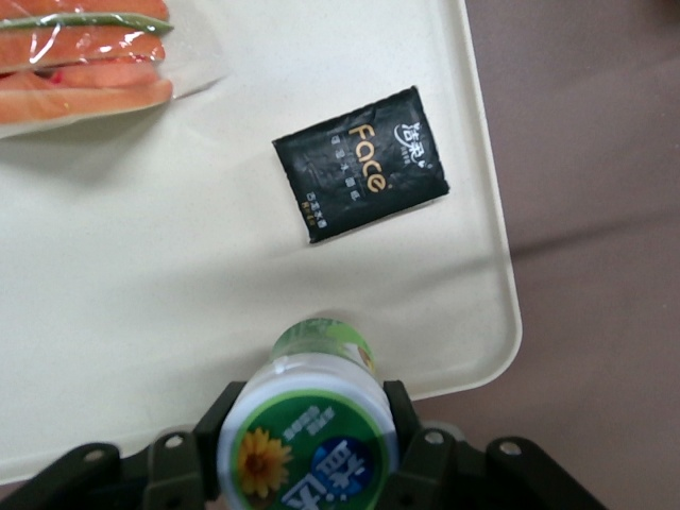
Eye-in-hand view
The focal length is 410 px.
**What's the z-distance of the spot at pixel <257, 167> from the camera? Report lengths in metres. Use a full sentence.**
The spot at pixel <257, 167> appears at a camera distance of 0.223 meters.

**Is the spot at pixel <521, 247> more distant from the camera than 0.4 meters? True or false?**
false

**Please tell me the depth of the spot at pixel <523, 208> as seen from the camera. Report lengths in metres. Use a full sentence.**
From where the picture was taken, the spot at pixel <523, 208> is about 0.224 meters away.

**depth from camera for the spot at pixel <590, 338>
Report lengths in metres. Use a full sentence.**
The camera sees the spot at pixel <590, 338> at a depth of 0.237 meters.

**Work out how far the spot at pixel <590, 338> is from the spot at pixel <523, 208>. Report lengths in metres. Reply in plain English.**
Straight-line distance, the spot at pixel <590, 338> to the spot at pixel <523, 208>: 0.088 meters.

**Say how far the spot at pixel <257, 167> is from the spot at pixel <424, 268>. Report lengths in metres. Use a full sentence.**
Between the spot at pixel <257, 167> and the spot at pixel <424, 268>, the distance is 0.108 meters.

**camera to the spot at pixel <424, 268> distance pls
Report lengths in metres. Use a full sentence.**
The spot at pixel <424, 268> has a depth from the camera of 0.230 meters.

